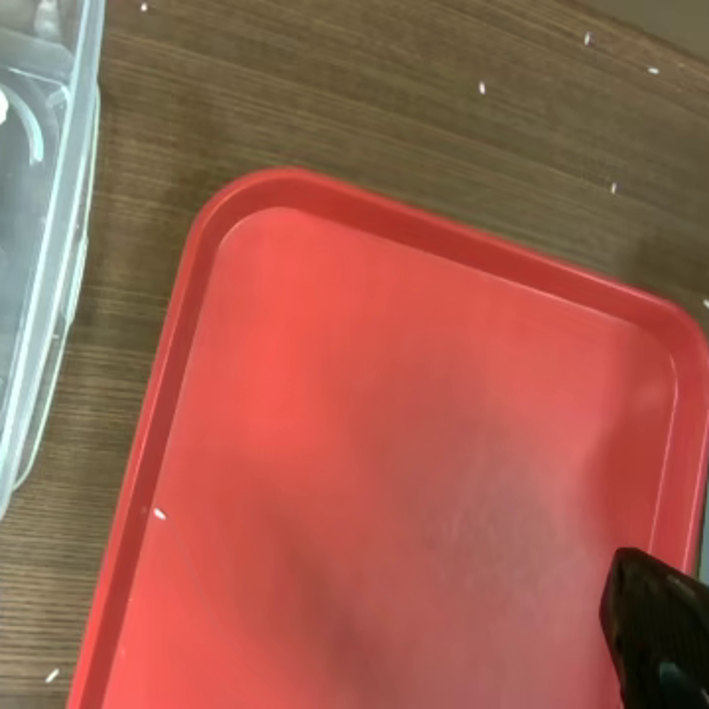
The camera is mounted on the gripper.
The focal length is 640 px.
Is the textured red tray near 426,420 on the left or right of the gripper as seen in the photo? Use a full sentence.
To bring the tool in line with the textured red tray near 426,420, nudge it right.
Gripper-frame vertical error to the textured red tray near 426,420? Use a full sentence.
The gripper's vertical error to the textured red tray near 426,420, expressed in its own frame, is 9.3 centimeters down.
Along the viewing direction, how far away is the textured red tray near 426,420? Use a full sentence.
From the viewpoint of this photo, the textured red tray near 426,420 is 31.3 centimeters away.
